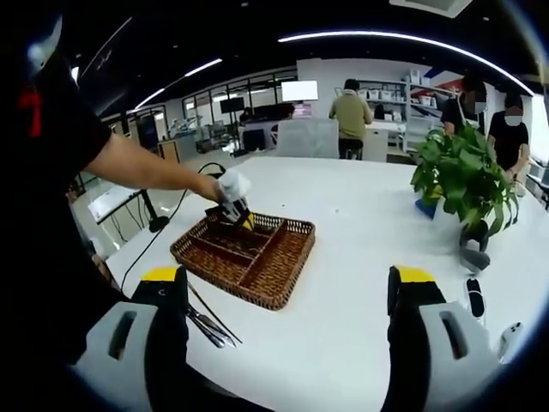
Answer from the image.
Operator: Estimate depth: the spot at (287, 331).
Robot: That's 26.8 cm.
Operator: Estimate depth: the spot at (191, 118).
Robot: That's 520.8 cm.
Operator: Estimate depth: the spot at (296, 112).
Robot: That's 303.5 cm.
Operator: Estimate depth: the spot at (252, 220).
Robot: That's 52.3 cm.
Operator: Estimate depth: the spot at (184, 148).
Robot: That's 467.2 cm.
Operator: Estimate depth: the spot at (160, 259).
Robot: That's 44.5 cm.
